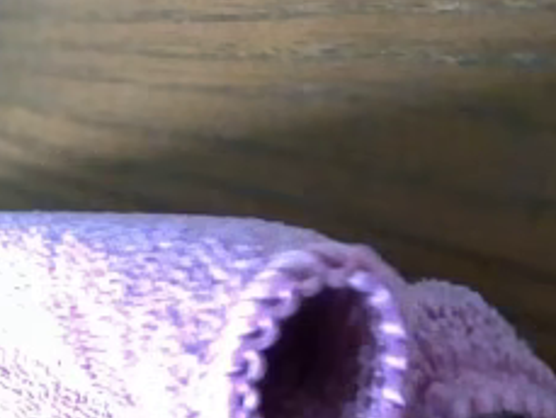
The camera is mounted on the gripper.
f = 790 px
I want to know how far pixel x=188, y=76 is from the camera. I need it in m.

0.136 meters

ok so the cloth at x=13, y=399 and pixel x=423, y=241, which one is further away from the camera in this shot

The cloth at x=13, y=399

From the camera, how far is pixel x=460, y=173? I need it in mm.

98 millimeters

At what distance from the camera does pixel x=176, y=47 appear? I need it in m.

0.138 meters

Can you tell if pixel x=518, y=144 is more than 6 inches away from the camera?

No

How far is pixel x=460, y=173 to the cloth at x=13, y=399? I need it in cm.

9.6 centimeters

